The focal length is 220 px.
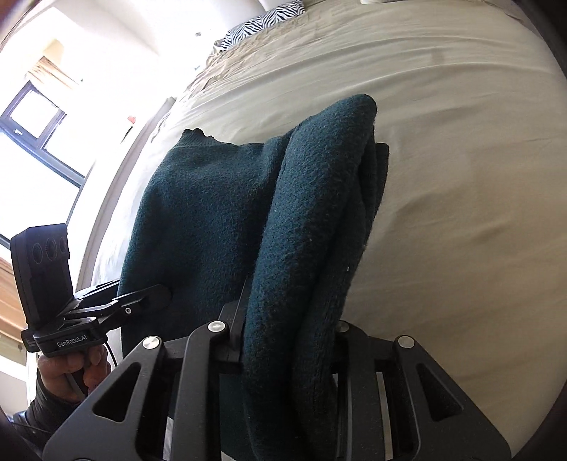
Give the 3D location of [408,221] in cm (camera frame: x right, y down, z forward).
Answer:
(13.4, -0.4, 19.9)

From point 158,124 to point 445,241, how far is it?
1.17 meters

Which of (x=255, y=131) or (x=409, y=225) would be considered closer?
(x=409, y=225)

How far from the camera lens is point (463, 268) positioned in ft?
0.50

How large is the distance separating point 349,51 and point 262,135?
0.33 metres

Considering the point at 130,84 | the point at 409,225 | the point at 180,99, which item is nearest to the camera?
the point at 409,225

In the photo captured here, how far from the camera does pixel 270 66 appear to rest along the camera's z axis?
1.805ft

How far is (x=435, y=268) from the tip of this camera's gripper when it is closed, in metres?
0.15

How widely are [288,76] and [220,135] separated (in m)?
0.23

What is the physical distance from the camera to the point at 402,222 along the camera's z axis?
0.665ft

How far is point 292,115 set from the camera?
1.196 ft

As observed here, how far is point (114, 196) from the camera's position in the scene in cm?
127.0

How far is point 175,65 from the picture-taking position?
1.59 metres

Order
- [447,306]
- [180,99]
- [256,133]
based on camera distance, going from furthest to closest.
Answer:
[180,99] → [256,133] → [447,306]

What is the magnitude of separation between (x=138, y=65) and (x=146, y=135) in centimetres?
79.2

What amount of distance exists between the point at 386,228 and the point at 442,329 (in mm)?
120

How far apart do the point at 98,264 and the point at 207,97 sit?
744 millimetres

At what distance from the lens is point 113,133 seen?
1822mm

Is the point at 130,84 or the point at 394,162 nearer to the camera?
the point at 394,162

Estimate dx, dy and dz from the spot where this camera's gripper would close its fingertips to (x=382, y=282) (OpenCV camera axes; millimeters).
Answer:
(98, 18, 62)

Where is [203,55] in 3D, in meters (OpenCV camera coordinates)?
(-0.706, -1.581, 1.482)

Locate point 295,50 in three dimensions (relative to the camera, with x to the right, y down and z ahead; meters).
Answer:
(0.051, -0.560, 0.534)

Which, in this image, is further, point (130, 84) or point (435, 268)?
point (130, 84)

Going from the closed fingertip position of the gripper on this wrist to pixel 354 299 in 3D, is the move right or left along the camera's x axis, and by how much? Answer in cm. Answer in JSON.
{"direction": "right", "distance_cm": 7.2}

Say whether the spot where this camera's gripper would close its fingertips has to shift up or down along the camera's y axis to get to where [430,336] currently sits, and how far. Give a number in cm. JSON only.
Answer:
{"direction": "down", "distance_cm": 6.4}

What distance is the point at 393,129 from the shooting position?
9.78 inches

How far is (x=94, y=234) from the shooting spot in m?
1.18
